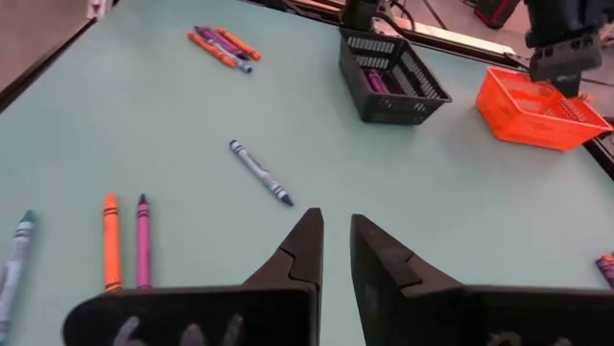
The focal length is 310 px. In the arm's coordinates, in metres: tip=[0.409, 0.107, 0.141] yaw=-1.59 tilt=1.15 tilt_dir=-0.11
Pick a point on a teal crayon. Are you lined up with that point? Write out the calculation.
Teal crayon: pixel (13, 267)
Where the gripper would land, going straight down: (286, 343)
Error right in the image ≈ -0.171 m
Error up in the image ≈ 0.026 m
Image right, in the arm's axes = (cos(yaw), sin(yaw)) = (cos(-1.59), sin(-1.59)) = (-0.019, -1.000)
Image up, in the arm's axes = (-sin(yaw), cos(yaw)) = (1.000, -0.019)
Move = error right × image right + error up × image up = -0.171 × (-0.019, -1.000) + 0.026 × (1.000, -0.019) = (0.029, 0.171) m
New position = tip + move = (0.409, 0.107) + (0.029, 0.171) = (0.438, 0.278) m
Distance to move = √(0.029² + 0.171²) = 0.173 m
Lined up (within 0.02 m)? 0.173 ≥ 0.02, so no
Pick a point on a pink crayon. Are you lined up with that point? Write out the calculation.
Pink crayon: pixel (144, 260)
Where the gripper would land, going straight down: (286, 343)
Error right in the image ≈ -0.102 m
Error up in the image ≈ 0.041 m
Image right, in the arm's axes = (cos(yaw), sin(yaw)) = (cos(-1.59), sin(-1.59)) = (-0.019, -1.000)
Image up, in the arm's axes = (-sin(yaw), cos(yaw)) = (1.000, -0.019)
Move = error right × image right + error up × image up = -0.102 × (-0.019, -1.000) + 0.041 × (1.000, -0.019) = (0.043, 0.101) m
New position = tip + move = (0.409, 0.107) + (0.043, 0.101) = (0.452, 0.208) m
Distance to move = √(0.043² + 0.101²) = 0.110 m
Lined up (within 0.02 m)? 0.110 ≥ 0.02, so no
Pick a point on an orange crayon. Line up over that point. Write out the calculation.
Orange crayon: pixel (109, 211)
Where the gripper would land, going straight down: (286, 343)
Error right in the image ≈ -0.137 m
Error up in the image ≈ 0.075 m
Image right, in the arm's axes = (cos(yaw), sin(yaw)) = (cos(-1.59), sin(-1.59)) = (-0.019, -1.000)
Image up, in the arm's axes = (-sin(yaw), cos(yaw)) = (1.000, -0.019)
Move = error right × image right + error up × image up = -0.137 × (-0.019, -1.000) + 0.075 × (1.000, -0.019) = (0.078, 0.136) m
New position = tip + move = (0.409, 0.107) + (0.078, 0.136) = (0.487, 0.243) m
Distance to move = √(0.078² + 0.136²) = 0.157 m
Already lined up (within 0.02 m)? 0.157 ≥ 0.02, so no
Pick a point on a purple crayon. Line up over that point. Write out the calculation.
Purple crayon: pixel (205, 32)
Where the gripper would land, going straight down: (286, 343)
Error right in the image ≈ -0.139 m
Error up in the image ≈ 0.369 m
Image right, in the arm's axes = (cos(yaw), sin(yaw)) = (cos(-1.59), sin(-1.59)) = (-0.019, -1.000)
Image up, in the arm's axes = (-sin(yaw), cos(yaw)) = (1.000, -0.019)
Move = error right × image right + error up × image up = -0.139 × (-0.019, -1.000) + 0.369 × (1.000, -0.019) = (0.372, 0.132) m
New position = tip + move = (0.409, 0.107) + (0.372, 0.132) = (0.781, 0.239) m
Distance to move = √(0.372² + 0.132²) = 0.395 m
Already lined up (within 0.02 m)? 0.395 ≥ 0.02, so no
